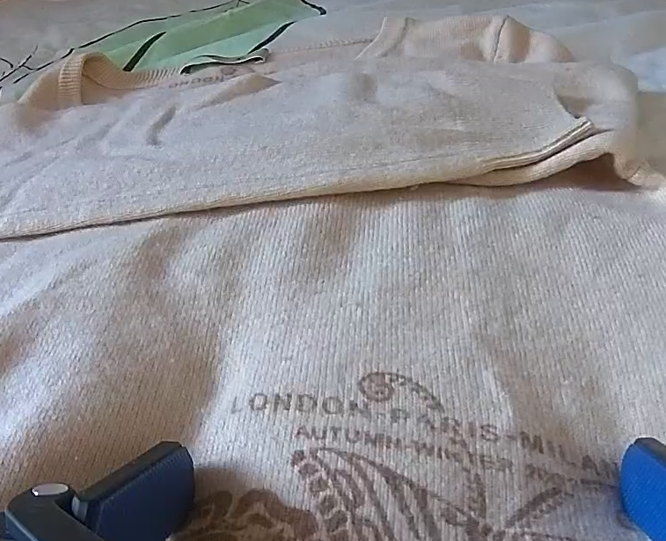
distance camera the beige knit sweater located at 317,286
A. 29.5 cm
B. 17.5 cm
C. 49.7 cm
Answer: B
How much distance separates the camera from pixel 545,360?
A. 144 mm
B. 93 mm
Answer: A
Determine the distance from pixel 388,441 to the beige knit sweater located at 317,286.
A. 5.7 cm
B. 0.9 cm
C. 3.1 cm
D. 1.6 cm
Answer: A
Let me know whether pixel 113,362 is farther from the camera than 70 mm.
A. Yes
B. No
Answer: A
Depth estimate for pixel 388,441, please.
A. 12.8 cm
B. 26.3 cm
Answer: A
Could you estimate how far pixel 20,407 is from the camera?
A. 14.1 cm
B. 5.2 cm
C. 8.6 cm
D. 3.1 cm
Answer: A
